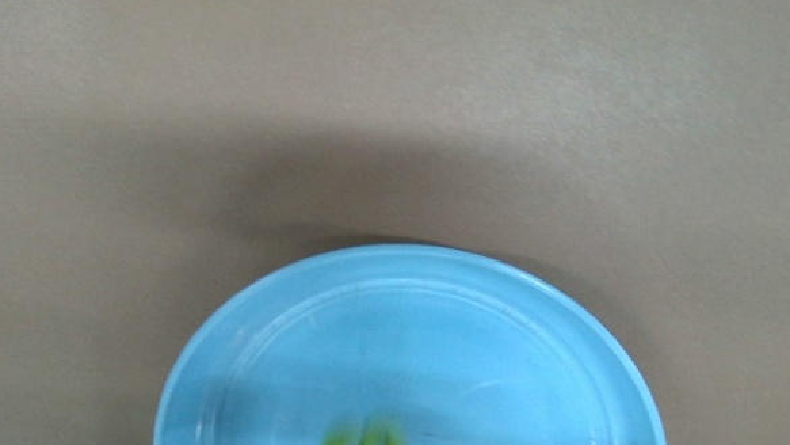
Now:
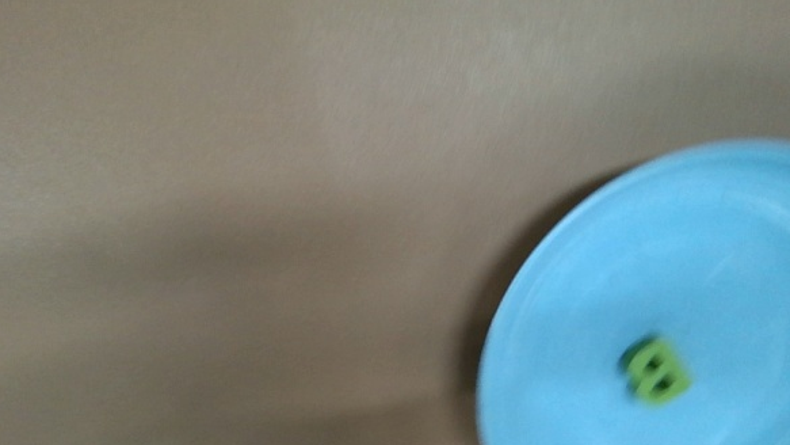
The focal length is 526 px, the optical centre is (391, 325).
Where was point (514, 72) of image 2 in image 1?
[314, 84]
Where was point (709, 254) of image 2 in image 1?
[471, 367]
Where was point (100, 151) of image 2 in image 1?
out of view
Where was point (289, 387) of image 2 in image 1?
out of view
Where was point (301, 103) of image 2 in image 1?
[71, 22]
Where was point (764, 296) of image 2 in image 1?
[518, 436]
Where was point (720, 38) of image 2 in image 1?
[550, 141]
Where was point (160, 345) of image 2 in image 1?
out of view
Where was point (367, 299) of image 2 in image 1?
[97, 264]
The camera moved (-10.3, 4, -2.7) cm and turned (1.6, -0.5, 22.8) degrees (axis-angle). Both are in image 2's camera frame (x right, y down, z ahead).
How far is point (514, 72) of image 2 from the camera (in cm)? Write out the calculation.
Same point in image 1: (314, 84)
Lens distortion: small
Without the rotation = (314, 84) rotated by (-1.6, 0.5, -22.8) degrees = (236, 149)
Shift in x = 236 - 514 = -278 px
Pixels from centre = 236 - 391 = -155 px
Depth = (focal length · move right - pixels from centre · move ahead) / shift = (526 · (-10.3) - (-155) · (-2.7)) / (-278) = (-5417.8 - 418.5) / (-278) = -5836.3 / (-278) = 21.0 cm
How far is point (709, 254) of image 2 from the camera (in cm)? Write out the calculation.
Same point in image 1: (471, 367)
Lens distortion: small
Without the rotation = (471, 367) rotated by (-1.6, 0.5, -22.8) degrees = (489, 346)
Shift in x = 489 - 709 = -220 px
Pixels from centre = 489 - 391 = 98 px
Depth = (focal length · move right - pixels from centre · move ahead) / shift = (526 · (-10.3) - 98 · (-2.7)) / (-220) = (-5417.8 - (-264.6)) / (-220) = -5153.2 / (-220) = 23.4 cm
